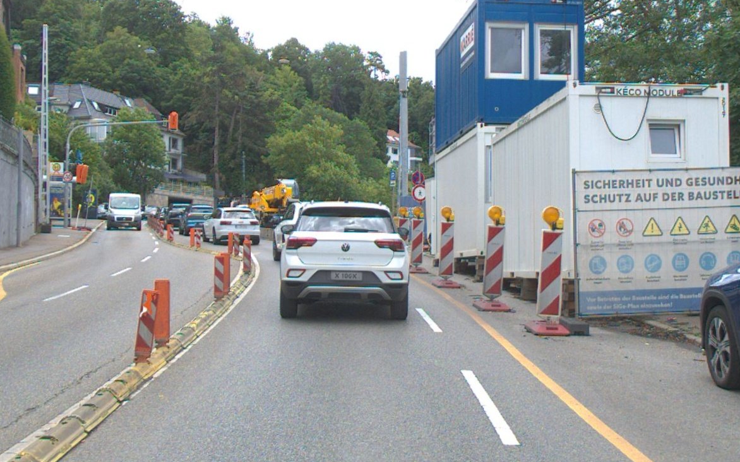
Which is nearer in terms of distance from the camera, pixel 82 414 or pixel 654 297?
pixel 82 414

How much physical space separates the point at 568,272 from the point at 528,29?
35.8 ft

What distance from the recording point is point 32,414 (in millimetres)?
7610

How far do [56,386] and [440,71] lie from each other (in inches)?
812

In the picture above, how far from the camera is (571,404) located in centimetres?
817

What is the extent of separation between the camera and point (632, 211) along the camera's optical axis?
42.7ft

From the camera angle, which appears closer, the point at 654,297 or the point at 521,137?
the point at 654,297

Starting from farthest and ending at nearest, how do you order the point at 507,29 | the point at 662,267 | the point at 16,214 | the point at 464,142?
the point at 16,214 → the point at 464,142 → the point at 507,29 → the point at 662,267

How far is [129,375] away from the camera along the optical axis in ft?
29.5

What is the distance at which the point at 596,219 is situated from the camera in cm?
1301

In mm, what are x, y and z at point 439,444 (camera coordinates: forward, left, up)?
(6637, -451, -1317)

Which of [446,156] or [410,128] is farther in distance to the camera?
[410,128]

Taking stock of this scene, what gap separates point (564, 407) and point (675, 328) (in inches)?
225

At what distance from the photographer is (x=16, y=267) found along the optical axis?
2636 centimetres

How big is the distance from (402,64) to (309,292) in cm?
3943

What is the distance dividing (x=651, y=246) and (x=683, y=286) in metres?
0.65

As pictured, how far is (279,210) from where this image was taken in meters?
54.1

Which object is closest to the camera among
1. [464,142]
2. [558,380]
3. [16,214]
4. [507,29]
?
[558,380]

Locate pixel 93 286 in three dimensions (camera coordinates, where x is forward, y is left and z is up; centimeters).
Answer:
(1982, 536, -103)

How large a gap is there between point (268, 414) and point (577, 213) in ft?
27.8

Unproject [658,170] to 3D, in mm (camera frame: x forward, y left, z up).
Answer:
(15059, -4282, 855)

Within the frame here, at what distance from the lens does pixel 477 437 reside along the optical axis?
22.9 ft

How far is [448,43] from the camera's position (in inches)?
1052
